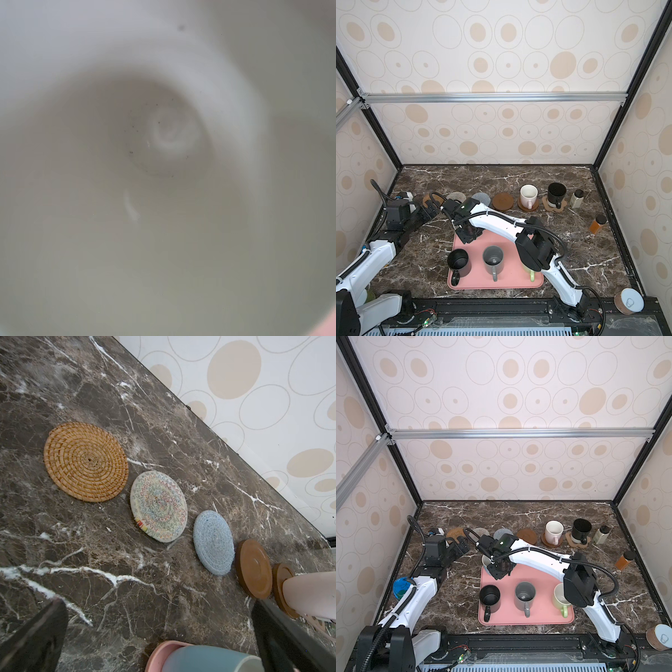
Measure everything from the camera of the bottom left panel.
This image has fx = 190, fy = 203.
The wooden disc at (280, 583) is located 17.2 inches from the end effector's fingertips.
